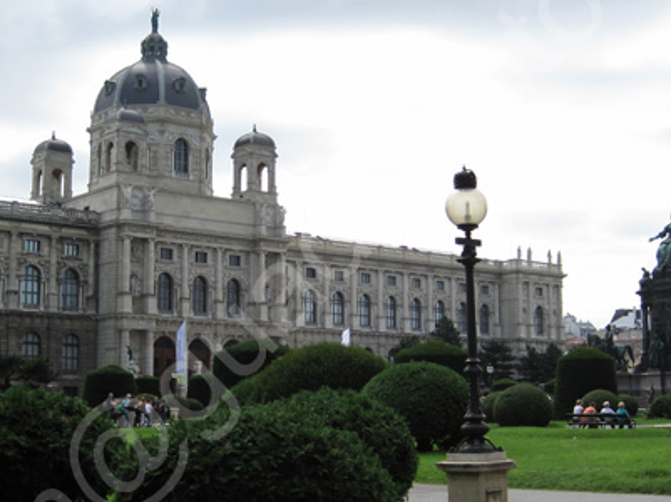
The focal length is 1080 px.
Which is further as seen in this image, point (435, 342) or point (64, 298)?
point (64, 298)

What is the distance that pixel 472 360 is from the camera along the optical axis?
10.2 metres

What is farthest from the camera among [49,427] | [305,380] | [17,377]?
[17,377]

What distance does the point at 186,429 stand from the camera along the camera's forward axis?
29.3 ft

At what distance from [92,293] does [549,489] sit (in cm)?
6435

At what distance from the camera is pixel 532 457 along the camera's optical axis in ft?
71.5

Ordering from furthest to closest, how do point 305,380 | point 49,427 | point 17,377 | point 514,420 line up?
point 17,377 → point 514,420 → point 305,380 → point 49,427

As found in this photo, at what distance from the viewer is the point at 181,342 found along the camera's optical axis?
185 feet

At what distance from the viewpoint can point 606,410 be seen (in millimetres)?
32199

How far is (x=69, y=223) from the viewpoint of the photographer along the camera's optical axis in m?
77.9

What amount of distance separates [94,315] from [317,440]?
70.9 meters

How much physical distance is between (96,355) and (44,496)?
67873 millimetres

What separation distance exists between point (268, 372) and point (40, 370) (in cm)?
4425

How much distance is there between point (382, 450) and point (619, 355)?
39.1m

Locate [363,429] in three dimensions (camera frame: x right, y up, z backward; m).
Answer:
(0.31, -1.93, -11.67)

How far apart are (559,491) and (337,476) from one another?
9592 mm

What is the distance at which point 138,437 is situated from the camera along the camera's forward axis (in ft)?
31.7

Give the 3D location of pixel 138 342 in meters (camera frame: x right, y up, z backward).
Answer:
(-14.14, -6.54, -77.10)

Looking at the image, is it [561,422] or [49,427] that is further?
[561,422]

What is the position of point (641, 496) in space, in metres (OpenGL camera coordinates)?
(4.53, -3.63, -15.94)

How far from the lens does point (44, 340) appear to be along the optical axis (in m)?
74.8

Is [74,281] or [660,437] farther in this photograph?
[74,281]

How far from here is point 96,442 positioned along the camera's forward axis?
11043 millimetres
